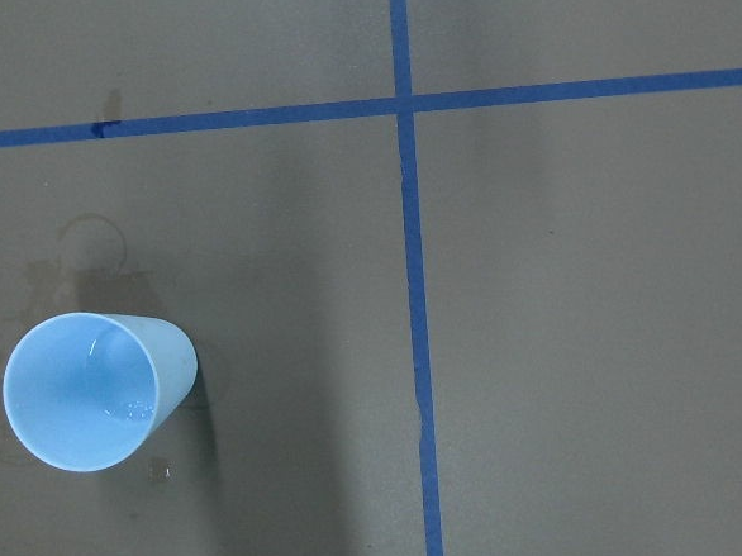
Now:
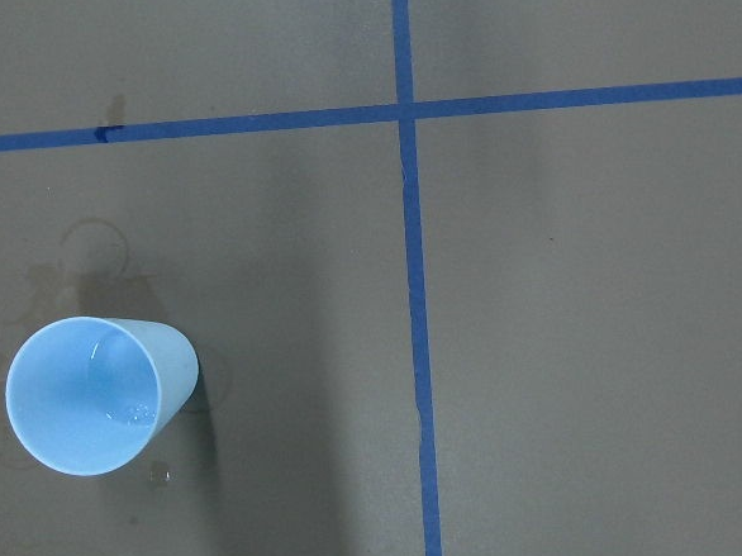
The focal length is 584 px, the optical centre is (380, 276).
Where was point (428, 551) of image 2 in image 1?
[429, 546]
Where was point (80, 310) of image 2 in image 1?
[78, 307]
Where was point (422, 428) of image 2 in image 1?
[422, 423]
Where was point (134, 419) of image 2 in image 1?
[133, 416]
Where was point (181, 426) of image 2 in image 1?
[180, 422]
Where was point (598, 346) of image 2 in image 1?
[599, 340]
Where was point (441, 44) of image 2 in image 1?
[439, 37]
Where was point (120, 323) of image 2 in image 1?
[119, 319]
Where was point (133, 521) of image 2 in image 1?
[133, 517]
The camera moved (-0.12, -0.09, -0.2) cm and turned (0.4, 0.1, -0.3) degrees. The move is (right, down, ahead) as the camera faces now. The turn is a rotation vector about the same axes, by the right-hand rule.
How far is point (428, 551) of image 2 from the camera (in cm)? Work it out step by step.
Same point in image 1: (429, 546)
Lens distortion: small
With the camera's turn undone = (429, 546) rotated by (-0.4, -0.1, 0.3) degrees = (427, 551)
Shift in x = 427 − 428 = -1 px, too small to triangulate
Estimated depth ≈ 36.1 cm
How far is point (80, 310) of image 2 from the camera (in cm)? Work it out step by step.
Same point in image 1: (78, 307)
Lens distortion: small
With the camera's turn undone = (78, 307) rotated by (-0.4, -0.1, 0.3) degrees = (76, 310)
Shift in x = 76 − 80 = -4 px, too small to triangulate
Estimated depth ≈ 36.5 cm
